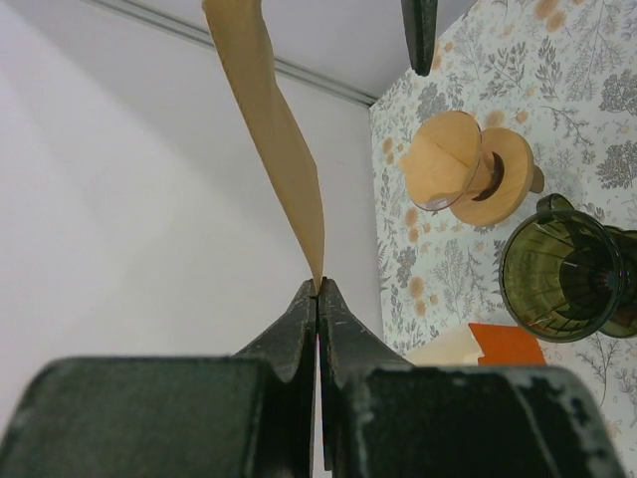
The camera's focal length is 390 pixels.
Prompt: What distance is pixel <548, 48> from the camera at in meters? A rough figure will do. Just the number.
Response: 0.58

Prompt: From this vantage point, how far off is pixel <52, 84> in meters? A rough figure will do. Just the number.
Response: 0.68

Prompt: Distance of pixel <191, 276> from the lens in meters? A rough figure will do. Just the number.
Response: 0.68

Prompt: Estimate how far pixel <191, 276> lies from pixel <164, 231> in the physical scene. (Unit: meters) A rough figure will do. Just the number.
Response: 0.09

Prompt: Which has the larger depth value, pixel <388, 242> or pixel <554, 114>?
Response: pixel <388, 242>

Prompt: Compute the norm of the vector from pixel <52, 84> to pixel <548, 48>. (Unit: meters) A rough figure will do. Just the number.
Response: 0.82

